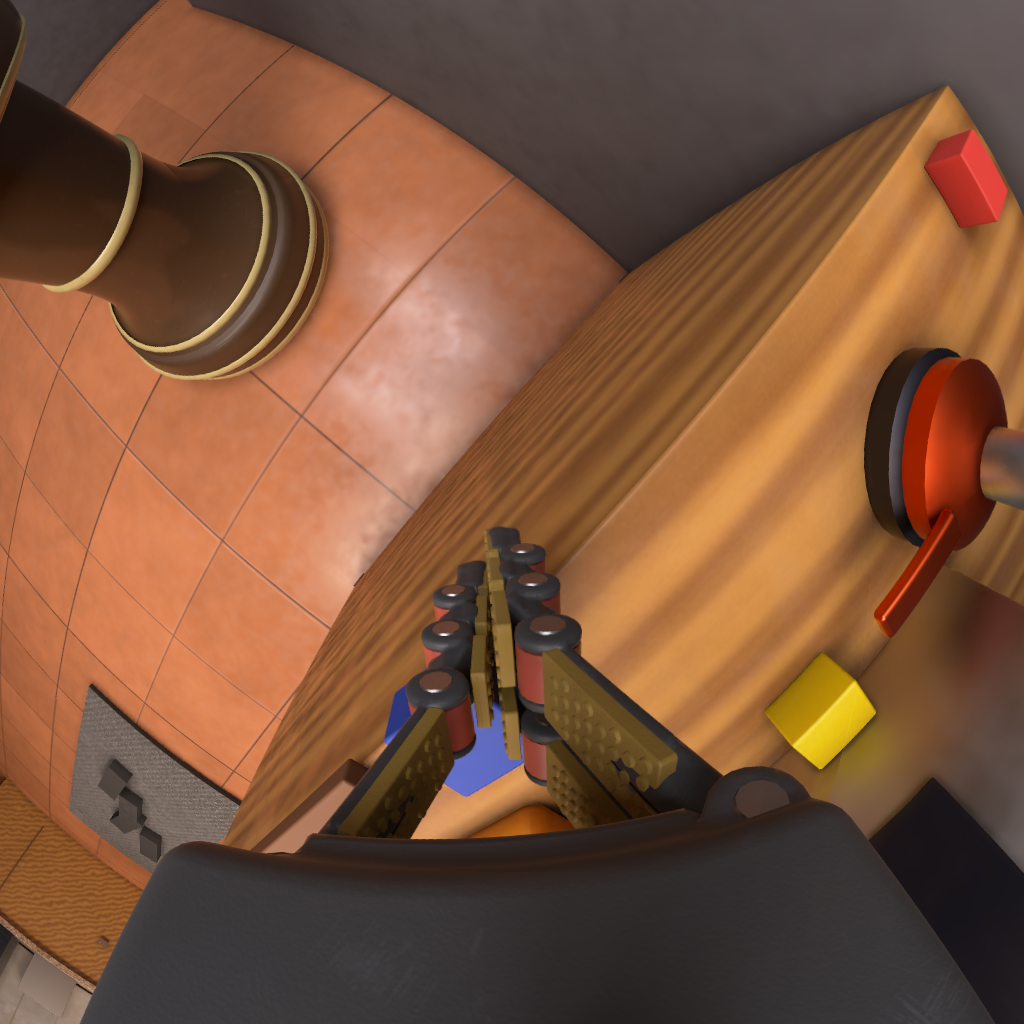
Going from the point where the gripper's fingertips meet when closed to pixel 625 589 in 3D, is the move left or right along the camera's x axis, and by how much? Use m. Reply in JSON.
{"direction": "right", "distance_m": 0.056}

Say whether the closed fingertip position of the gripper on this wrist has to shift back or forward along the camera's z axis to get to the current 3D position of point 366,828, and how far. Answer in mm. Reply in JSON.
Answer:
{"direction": "back", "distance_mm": 105}

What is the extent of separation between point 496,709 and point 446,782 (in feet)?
0.15

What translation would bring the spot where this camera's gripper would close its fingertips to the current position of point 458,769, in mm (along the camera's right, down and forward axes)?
(-14, 73, 1)

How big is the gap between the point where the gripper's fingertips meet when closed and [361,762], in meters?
0.13

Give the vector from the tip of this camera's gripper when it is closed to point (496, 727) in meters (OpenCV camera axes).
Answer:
(0.002, 0.050, -0.004)

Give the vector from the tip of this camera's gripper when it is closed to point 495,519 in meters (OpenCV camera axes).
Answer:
(-0.004, -0.026, 0.167)

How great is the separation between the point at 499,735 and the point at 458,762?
0.02 metres

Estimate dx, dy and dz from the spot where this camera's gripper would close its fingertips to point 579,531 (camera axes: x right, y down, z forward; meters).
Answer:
(0.036, -0.024, 0.027)

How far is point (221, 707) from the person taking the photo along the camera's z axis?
115.1 centimetres

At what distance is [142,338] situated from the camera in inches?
26.25

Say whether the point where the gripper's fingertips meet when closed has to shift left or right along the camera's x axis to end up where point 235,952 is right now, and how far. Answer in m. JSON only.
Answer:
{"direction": "left", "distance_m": 0.020}

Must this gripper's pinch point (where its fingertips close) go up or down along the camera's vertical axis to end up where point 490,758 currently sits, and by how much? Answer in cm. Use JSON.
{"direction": "down", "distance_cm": 6.7}

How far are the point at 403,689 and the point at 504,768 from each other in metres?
0.06

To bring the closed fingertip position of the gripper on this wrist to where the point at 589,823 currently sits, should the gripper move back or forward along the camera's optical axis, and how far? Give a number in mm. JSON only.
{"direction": "back", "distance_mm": 85}

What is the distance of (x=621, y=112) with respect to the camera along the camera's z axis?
454 mm

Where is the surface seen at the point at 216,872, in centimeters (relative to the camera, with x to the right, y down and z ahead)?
(-3.4, 4.1, 3.3)

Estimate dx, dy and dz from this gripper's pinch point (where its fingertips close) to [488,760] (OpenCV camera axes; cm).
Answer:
(-0.2, 6.8, 0.0)

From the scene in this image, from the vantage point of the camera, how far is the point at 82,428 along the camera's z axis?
0.89 m

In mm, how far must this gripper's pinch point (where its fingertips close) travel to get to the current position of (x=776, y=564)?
136
